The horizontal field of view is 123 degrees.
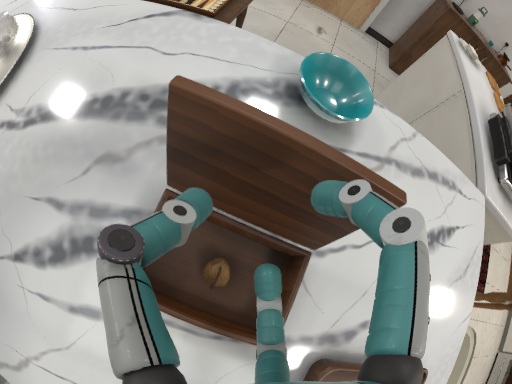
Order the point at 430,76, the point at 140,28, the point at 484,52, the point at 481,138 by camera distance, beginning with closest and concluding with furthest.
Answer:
1. the point at 140,28
2. the point at 481,138
3. the point at 430,76
4. the point at 484,52

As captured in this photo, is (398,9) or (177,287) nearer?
(177,287)

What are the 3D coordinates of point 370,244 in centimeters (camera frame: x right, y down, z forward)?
(16.4, 7.5, 30.8)

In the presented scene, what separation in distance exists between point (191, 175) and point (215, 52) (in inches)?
9.65

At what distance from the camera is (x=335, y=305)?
0.277 meters

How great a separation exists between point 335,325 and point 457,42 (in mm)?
1288

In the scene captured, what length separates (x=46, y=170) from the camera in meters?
0.227

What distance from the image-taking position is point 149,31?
1.003 feet

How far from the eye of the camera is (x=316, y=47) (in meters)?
1.611

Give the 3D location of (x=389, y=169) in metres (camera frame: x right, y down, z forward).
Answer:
(0.218, -0.037, 0.347)

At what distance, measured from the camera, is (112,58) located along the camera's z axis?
0.923 feet

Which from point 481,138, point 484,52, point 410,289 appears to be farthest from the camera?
point 484,52

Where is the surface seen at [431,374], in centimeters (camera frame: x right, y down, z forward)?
(35.6, 37.0, 28.6)

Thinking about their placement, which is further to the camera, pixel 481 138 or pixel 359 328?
pixel 481 138

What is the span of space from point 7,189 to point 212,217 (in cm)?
31.2

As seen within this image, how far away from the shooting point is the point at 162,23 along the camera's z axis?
1.033ft

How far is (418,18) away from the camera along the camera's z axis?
55.87 inches

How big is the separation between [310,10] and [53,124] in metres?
2.348

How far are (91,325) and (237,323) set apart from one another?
178 mm

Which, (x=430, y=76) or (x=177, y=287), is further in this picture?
(x=430, y=76)

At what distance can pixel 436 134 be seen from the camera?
724 millimetres

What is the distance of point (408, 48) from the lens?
1514mm

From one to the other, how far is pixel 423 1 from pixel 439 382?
256.3cm
